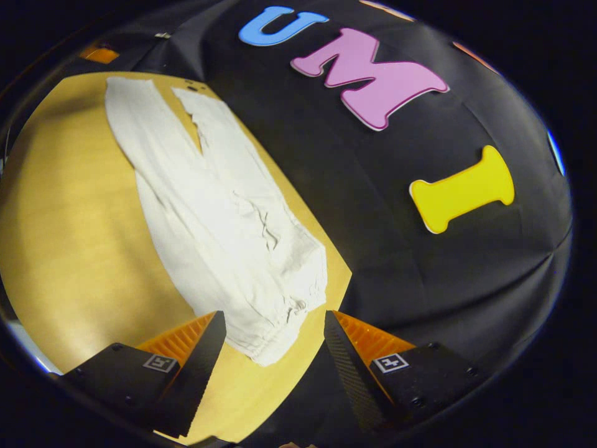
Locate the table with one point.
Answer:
(75,248)

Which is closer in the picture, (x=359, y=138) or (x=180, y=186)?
(x=180, y=186)

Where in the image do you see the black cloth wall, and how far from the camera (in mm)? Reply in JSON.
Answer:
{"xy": [405, 261], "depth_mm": 549}

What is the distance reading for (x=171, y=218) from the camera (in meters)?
0.25

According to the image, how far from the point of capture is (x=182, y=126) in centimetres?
37.6

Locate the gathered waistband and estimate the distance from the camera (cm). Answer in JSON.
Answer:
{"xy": [280, 323], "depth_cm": 27.6}

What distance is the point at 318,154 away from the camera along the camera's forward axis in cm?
54.9

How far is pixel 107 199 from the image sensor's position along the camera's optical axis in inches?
7.03

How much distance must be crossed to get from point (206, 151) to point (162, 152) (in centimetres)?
12.5

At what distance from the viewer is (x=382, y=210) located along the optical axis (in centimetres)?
52.9

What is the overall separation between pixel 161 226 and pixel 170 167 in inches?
5.65

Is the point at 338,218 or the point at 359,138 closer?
the point at 359,138

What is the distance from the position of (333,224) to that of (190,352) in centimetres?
59.1

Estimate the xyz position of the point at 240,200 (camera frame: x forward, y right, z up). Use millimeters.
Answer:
(412, -123, 59)

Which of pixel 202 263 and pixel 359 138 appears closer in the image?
pixel 202 263

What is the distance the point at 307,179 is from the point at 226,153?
0.26m

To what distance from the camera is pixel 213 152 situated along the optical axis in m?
0.42

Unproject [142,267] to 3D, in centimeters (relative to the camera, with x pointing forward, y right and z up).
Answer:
(18.5, -19.2, -6.2)

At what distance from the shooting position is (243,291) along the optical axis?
0.888 feet

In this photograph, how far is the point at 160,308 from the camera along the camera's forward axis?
0.18 meters
